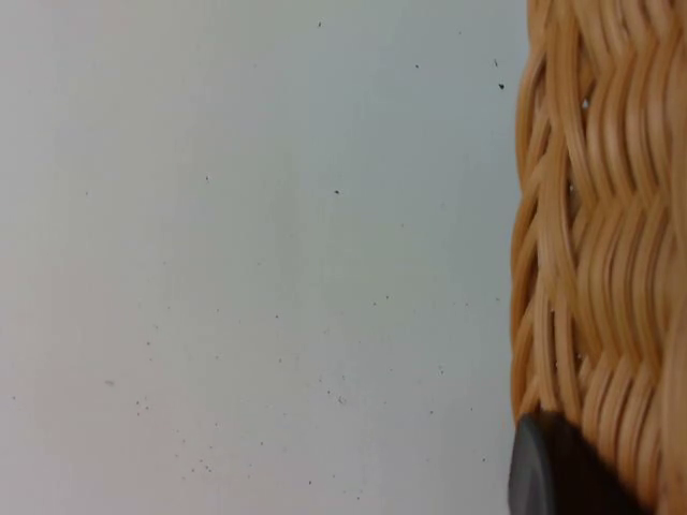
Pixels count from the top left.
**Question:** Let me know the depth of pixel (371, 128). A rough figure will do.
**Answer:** Around 0.27 m.

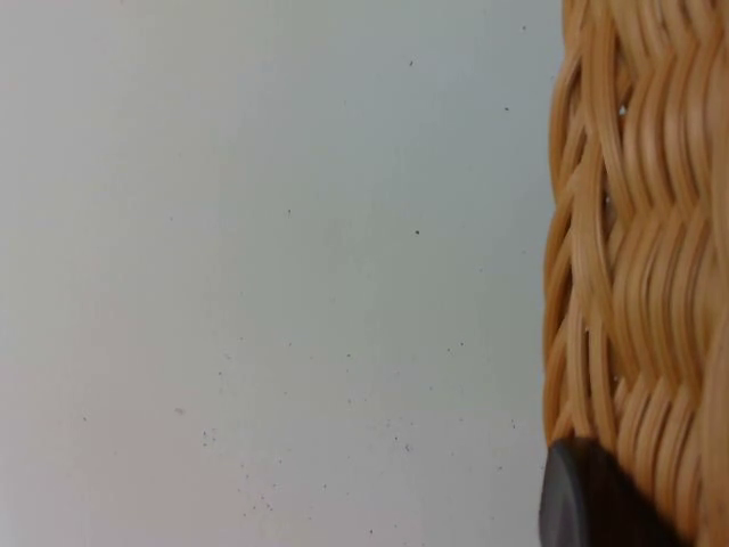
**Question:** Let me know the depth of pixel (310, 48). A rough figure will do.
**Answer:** Around 0.26 m.

